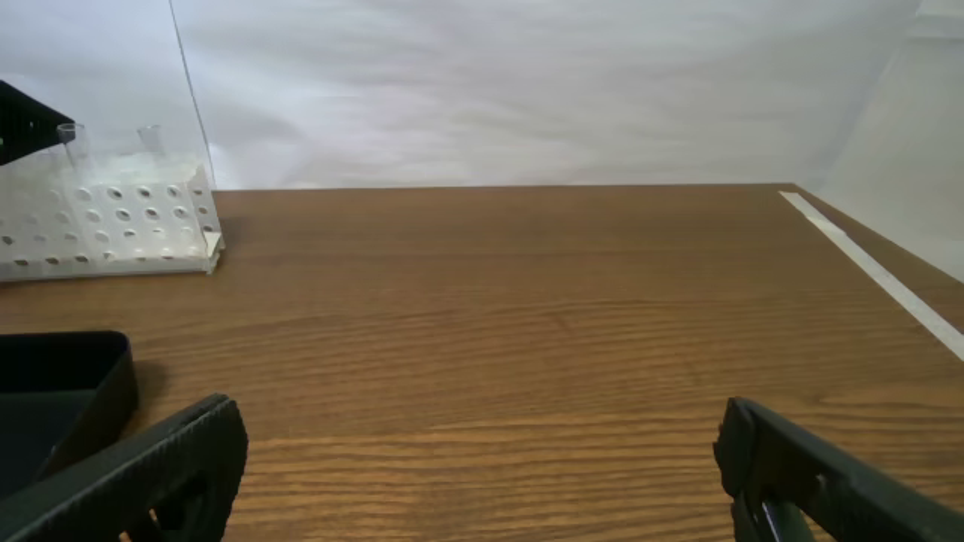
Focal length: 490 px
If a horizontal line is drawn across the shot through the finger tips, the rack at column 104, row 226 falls above it.
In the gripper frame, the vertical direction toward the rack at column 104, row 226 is down.
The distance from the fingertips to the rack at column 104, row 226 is 44 cm.
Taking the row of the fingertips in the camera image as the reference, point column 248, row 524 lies below it.
